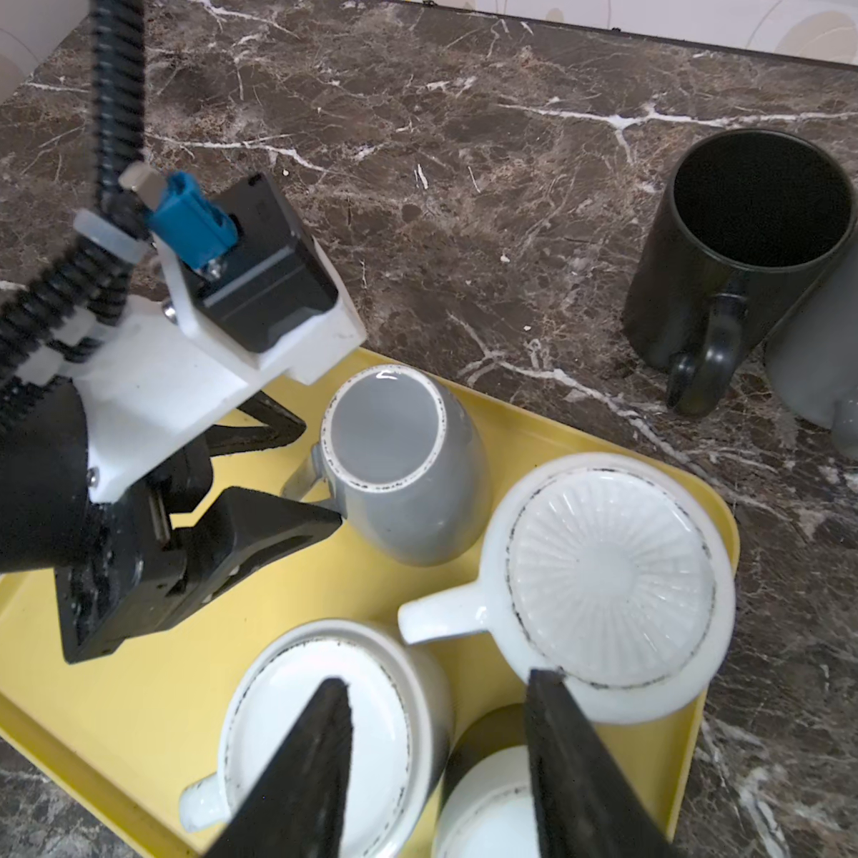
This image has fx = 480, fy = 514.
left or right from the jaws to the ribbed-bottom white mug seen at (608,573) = right
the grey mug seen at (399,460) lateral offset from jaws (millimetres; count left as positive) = 13
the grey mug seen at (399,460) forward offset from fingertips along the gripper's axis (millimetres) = 101
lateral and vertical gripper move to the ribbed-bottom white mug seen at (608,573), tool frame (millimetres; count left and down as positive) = (-64, 37)
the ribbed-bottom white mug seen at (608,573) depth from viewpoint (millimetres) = 176
